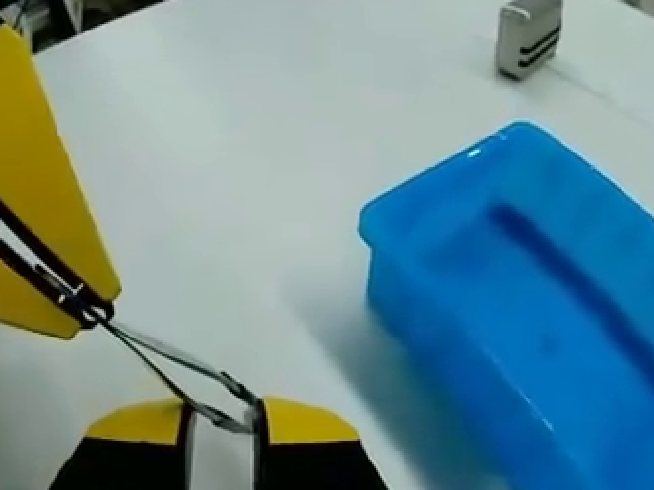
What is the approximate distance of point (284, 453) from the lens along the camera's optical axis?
3.13 inches

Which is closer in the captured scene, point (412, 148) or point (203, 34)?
point (412, 148)

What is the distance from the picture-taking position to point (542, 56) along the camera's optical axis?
338mm

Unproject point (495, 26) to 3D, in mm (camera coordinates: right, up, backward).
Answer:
(219, 247, -425)

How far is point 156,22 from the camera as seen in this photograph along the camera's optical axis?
0.476 metres

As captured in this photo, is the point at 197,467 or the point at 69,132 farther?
the point at 69,132

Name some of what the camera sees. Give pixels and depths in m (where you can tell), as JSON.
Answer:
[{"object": "thin metal tweezers", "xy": [176, 365]}, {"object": "small grey block", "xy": [530, 32], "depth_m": 0.298}]

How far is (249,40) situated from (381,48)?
142 millimetres

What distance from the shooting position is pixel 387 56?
0.362m

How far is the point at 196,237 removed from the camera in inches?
8.60

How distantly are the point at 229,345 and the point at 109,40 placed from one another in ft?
1.564

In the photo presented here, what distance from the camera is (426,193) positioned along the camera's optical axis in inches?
6.71

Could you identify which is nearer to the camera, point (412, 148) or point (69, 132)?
point (412, 148)

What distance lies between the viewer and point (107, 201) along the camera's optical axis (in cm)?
23.7

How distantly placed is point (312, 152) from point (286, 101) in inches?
2.74

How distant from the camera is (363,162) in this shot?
0.258 metres

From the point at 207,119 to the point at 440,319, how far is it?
238 millimetres

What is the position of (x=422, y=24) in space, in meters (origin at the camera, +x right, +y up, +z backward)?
(0.122, 0.242, -0.420)
